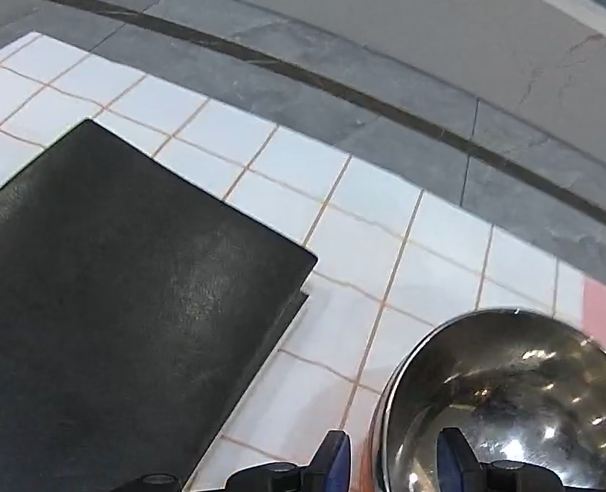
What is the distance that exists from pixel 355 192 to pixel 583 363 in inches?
6.79

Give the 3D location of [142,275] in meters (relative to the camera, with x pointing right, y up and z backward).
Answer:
(-0.066, -0.011, -0.222)

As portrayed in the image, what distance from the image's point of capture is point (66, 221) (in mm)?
227

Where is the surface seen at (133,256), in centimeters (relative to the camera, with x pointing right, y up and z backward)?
(-7.1, -0.3, -22.6)

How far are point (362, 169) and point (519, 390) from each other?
186mm

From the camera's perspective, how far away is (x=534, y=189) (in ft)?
3.595

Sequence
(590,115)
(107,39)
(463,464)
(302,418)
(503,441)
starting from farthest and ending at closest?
(590,115), (107,39), (302,418), (503,441), (463,464)

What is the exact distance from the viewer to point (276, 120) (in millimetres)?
1010

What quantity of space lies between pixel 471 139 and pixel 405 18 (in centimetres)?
32.0

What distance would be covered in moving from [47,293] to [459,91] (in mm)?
1216

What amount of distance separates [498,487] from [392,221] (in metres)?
0.229

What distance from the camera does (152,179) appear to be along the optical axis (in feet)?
0.832

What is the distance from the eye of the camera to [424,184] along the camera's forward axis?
100.4 centimetres

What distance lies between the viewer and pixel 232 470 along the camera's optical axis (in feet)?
0.670

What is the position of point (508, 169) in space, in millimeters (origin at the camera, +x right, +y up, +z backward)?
(431, 171, -1116)

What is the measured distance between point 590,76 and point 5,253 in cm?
124.9

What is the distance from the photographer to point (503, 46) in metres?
1.142

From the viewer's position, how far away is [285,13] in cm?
125.3

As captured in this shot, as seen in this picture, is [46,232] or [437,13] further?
[437,13]

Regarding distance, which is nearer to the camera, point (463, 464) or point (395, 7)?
point (463, 464)

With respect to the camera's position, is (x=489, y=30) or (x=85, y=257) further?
(x=489, y=30)

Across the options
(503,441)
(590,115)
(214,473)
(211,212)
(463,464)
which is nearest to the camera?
(463,464)

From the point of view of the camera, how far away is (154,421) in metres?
0.187
